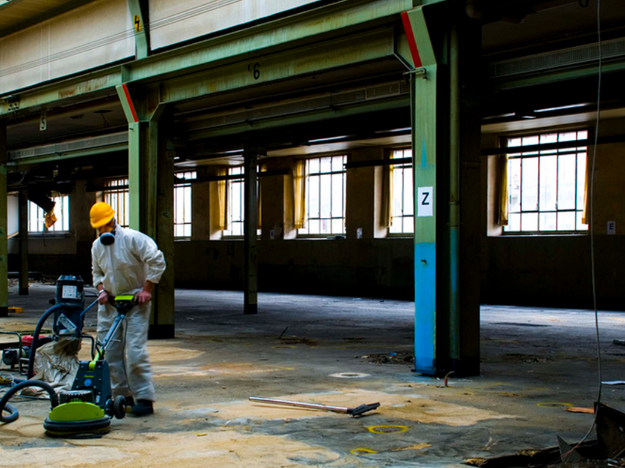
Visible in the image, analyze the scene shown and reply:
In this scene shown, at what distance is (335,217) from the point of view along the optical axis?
24.8 meters

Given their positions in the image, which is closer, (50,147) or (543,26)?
(543,26)

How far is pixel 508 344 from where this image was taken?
11.8 m

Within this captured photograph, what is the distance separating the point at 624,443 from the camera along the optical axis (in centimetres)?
538

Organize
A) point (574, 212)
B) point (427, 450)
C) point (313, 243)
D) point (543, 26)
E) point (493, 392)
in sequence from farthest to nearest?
point (313, 243)
point (574, 212)
point (543, 26)
point (493, 392)
point (427, 450)

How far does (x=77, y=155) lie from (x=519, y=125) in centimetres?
1088

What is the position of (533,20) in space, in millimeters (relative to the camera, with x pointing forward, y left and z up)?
(10442, -2893, 2809)

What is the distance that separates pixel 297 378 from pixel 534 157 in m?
14.0

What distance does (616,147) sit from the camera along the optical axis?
18906 mm

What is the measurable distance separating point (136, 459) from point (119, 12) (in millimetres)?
9037

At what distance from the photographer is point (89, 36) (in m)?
12.9

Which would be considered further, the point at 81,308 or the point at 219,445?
the point at 81,308

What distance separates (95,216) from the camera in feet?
21.0

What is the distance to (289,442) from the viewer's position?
5.51 meters

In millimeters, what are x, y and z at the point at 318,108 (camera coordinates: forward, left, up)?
(12226, -93, 1957)

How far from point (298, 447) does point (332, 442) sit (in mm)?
297

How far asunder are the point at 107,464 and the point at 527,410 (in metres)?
3.67

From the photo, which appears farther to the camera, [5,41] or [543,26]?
[5,41]

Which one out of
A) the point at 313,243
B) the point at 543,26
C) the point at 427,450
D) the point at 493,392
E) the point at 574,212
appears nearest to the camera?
the point at 427,450

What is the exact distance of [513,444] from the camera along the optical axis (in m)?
5.46

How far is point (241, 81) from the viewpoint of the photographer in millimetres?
10927

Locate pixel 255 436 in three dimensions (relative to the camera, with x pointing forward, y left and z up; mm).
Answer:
(5684, 426, -1504)

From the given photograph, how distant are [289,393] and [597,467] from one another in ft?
10.8
